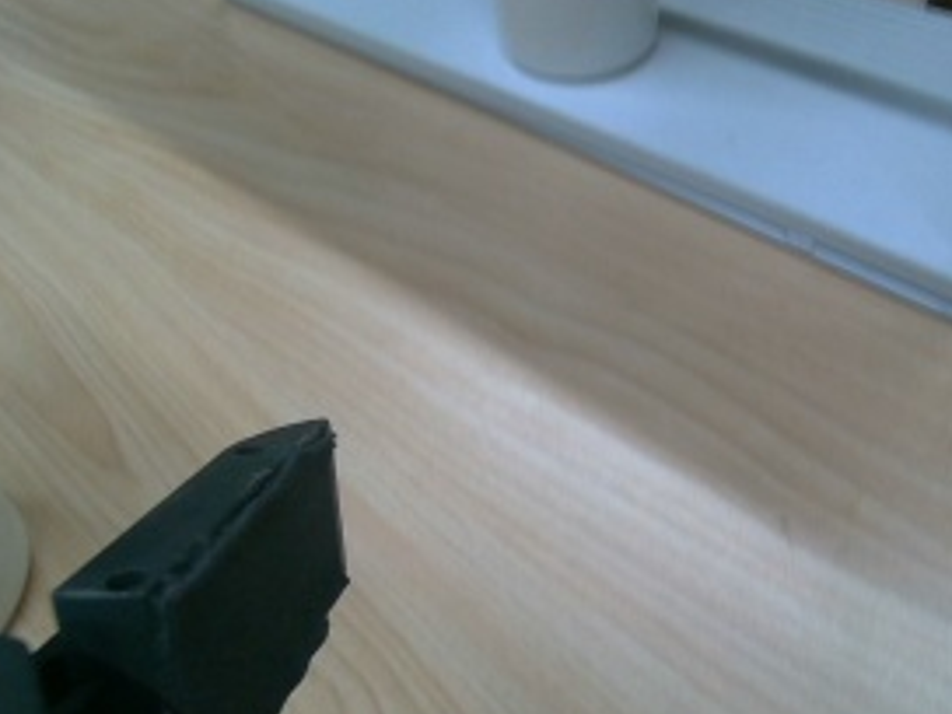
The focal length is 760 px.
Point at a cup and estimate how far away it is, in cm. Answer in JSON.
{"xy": [575, 19], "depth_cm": 27.4}
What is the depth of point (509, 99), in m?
0.298
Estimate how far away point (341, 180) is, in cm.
29.1
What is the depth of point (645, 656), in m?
0.177
